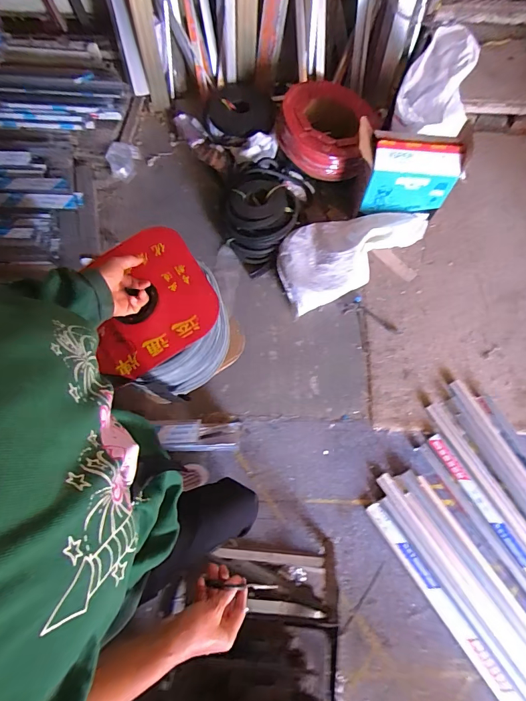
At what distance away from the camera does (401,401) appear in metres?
1.54

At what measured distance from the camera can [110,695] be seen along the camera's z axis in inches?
15.83

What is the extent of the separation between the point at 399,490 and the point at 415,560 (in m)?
0.24

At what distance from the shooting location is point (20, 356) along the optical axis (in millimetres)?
250

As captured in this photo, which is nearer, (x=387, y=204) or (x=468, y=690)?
(x=468, y=690)

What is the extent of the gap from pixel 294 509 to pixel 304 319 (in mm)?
775

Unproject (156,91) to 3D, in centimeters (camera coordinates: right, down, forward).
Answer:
(-61.5, -150.4, 217.4)

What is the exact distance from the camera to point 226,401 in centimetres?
154.1

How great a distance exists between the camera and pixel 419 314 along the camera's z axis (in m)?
1.68

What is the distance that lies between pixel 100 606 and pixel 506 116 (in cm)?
260.8

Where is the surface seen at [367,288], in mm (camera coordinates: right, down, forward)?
(476, -283, 1714)

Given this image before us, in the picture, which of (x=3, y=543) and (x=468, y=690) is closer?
(x=3, y=543)

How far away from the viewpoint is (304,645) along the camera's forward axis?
2.795ft

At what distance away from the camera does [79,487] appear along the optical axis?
25.7 centimetres

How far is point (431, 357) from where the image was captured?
63.11 inches

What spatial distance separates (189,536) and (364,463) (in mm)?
942

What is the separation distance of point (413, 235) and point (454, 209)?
0.927 feet

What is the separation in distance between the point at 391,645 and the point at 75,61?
2.87 meters

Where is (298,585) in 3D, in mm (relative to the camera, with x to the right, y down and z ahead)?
(122, 814, 1298)

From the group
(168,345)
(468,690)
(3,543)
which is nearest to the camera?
(3,543)

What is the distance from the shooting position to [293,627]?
2.843 ft

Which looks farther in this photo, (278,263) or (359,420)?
(278,263)

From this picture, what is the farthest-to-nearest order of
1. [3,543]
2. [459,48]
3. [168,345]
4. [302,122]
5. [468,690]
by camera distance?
[302,122] → [459,48] → [468,690] → [168,345] → [3,543]
